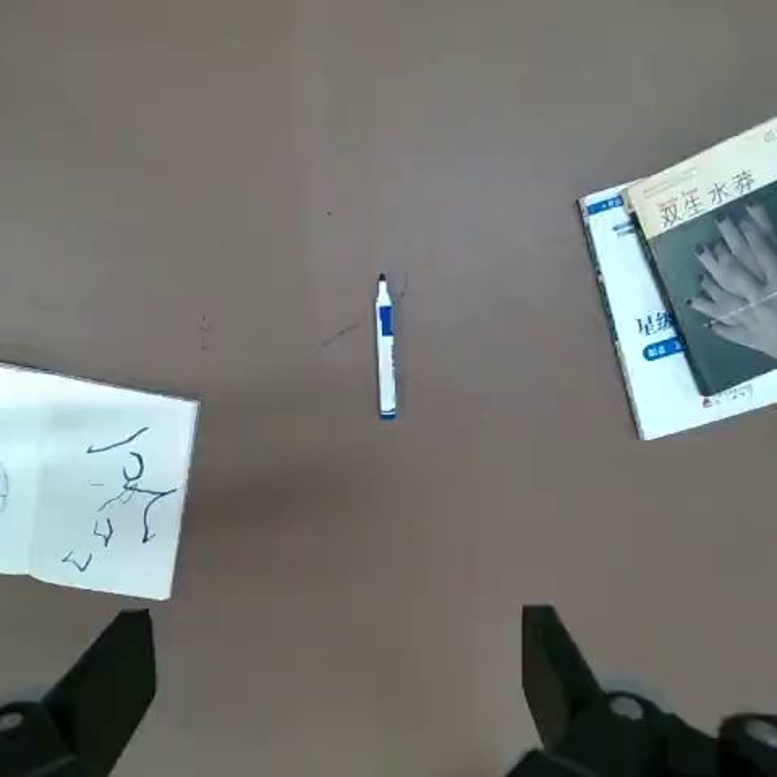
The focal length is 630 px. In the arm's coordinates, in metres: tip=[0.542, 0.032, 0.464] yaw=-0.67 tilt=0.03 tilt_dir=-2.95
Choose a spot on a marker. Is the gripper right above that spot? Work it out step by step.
Marker: at (386, 348)
Where the gripper would land: (380, 382)
Offset right in the picture ~ 0.006 m
Offset up in the picture ~ 0.031 m
Picture right, in the arm's axes = (cos(yaw), sin(yaw)) = (cos(-0.67), sin(-0.67)) = (0.784, -0.621)
Picture up, in the arm's axes = (-sin(yaw), cos(yaw)) = (0.621, 0.784)
Move = offset right * picture right + offset up * picture up = 0.006 * (0.784, -0.621) + 0.031 * (0.621, 0.784) = (0.024, 0.021) m
Target = tip + move = (0.542, 0.032) + (0.024, 0.021) = (0.566, 0.053) m
Distance to move = sqrt(0.024**2 + 0.021**2) = 0.032 m
Lined up (within 0.02 m)? 0.032 >= 0.02, so no
